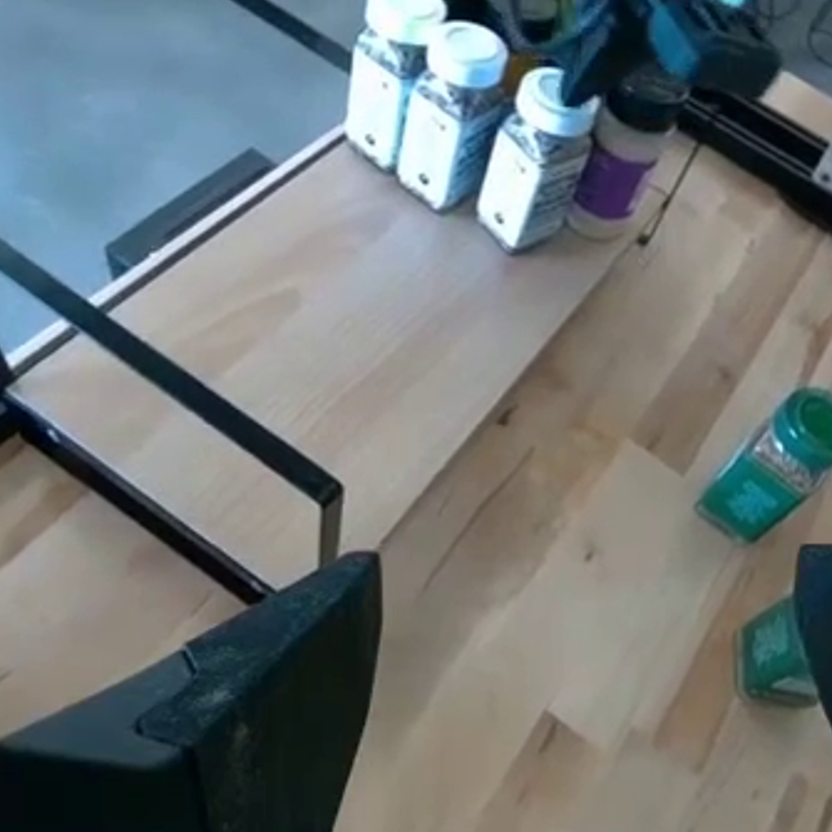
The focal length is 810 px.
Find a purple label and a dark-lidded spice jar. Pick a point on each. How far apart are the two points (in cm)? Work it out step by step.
Purple label: at (614, 175), depth ≈ 50.5 cm
Dark-lidded spice jar: at (795, 448), depth ≈ 42.5 cm
Difference across the image ≈ 19.1 cm
Depth difference = 50.5 - 42.5 = 8.0 cm
Total distance = √(difference across the image² + depth difference²) = √(19.1² + 8.0²) = 20.7 cm
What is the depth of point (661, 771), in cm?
42.1
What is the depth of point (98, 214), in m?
1.507
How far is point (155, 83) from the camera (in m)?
1.719
